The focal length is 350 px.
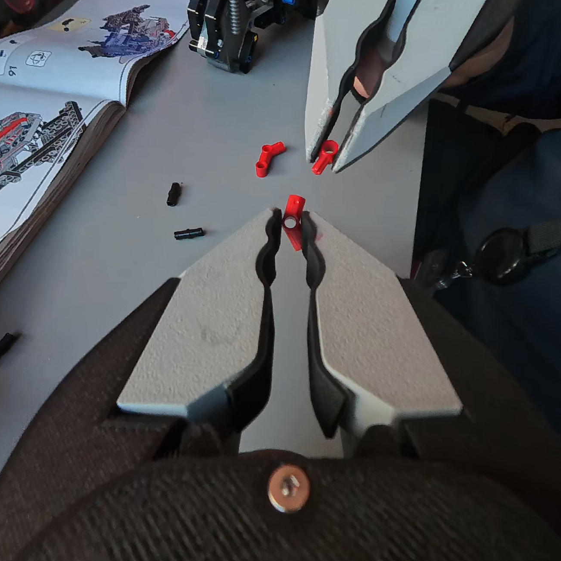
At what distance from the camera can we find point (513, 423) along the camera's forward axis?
63mm

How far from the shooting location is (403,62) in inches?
5.32

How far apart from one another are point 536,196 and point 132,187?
0.811 feet

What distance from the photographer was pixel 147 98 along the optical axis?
26.3cm

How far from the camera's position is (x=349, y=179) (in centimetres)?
22.4

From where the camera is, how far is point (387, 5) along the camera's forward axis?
13.7cm

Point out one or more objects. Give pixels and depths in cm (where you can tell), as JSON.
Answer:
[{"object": "open instruction booklet", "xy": [13, 167], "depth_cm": 21.4}, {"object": "red connector", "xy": [293, 220]}, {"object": "grey table", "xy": [147, 145], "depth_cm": 24.0}]

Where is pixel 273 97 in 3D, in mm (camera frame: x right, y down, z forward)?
(-5, -148, 262)

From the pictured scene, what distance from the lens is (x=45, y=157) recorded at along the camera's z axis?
216mm

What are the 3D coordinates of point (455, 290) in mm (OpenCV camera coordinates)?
(110, 4, 215)

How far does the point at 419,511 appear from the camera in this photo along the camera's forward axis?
5.1 cm

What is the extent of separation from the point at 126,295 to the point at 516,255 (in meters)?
0.206

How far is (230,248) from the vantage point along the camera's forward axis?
4.21 inches

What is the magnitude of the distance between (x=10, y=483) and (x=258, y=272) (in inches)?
2.49
